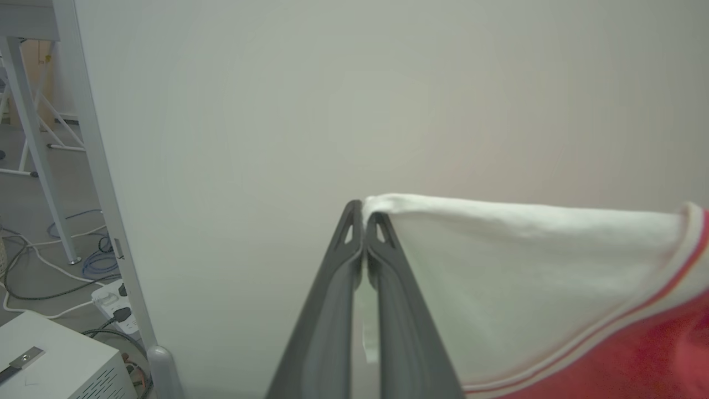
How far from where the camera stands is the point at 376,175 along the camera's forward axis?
0.876 feet

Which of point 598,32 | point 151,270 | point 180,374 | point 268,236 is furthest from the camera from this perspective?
point 180,374

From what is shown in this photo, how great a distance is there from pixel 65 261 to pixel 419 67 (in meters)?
1.25

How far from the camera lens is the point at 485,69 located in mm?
222

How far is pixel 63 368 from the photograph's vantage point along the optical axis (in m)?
0.44

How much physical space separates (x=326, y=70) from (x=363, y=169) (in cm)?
9.6

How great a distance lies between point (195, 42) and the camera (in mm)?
241

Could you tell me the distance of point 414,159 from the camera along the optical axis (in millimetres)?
258

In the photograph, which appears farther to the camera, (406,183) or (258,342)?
(258,342)

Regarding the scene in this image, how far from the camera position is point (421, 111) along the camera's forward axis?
0.790ft

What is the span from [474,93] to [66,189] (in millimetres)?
1830

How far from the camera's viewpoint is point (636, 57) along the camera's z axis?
20.6cm

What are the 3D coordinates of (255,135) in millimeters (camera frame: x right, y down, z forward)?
(-97, -54, 267)

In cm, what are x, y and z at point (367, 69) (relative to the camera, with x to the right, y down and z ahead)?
(1.2, -10.4, 23.2)

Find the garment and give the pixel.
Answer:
[526, 266]

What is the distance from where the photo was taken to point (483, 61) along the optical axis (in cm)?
22.0

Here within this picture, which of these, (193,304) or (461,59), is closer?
(461,59)

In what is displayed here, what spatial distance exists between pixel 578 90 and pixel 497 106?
0.07 m
